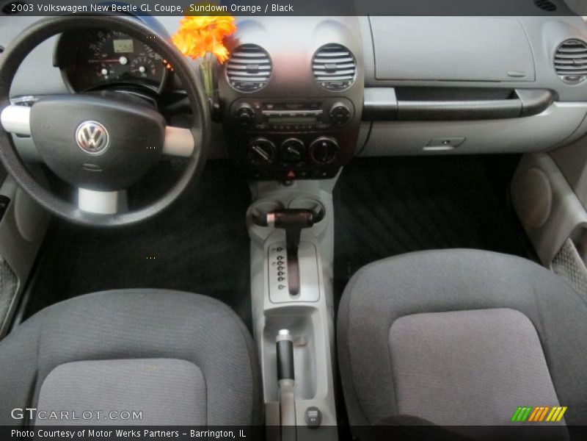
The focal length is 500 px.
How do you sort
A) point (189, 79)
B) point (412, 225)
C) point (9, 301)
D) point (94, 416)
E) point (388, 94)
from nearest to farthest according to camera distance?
point (189, 79) → point (94, 416) → point (388, 94) → point (9, 301) → point (412, 225)

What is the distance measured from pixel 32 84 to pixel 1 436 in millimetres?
675

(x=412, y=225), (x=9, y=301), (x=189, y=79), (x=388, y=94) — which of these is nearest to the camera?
(x=189, y=79)

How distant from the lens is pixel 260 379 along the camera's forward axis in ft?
3.00

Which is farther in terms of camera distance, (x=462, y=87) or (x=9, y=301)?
(x=9, y=301)

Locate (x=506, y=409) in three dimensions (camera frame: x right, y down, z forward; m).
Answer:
(0.38, 0.34, 0.89)

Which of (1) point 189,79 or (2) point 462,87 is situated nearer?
(1) point 189,79

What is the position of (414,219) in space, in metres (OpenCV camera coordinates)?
(0.40, 0.00, 1.64)

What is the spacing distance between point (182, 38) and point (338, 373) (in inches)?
30.4

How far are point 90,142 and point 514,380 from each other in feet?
2.74

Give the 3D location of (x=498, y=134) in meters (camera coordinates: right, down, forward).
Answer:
(0.47, -0.20, 1.15)

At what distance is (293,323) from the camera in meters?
1.18

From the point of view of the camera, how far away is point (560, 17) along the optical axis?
1.10m

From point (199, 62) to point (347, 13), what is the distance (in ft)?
0.98

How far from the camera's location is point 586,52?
1049 mm

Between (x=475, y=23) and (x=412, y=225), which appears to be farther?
(x=412, y=225)

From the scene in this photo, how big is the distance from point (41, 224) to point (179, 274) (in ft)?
1.41

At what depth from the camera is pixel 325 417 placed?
1025 millimetres

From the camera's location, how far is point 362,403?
35.3 inches

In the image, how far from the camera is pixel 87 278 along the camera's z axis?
151 centimetres

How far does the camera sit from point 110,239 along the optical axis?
158 centimetres

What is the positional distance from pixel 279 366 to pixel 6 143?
2.13 feet

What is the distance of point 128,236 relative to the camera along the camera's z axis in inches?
62.6
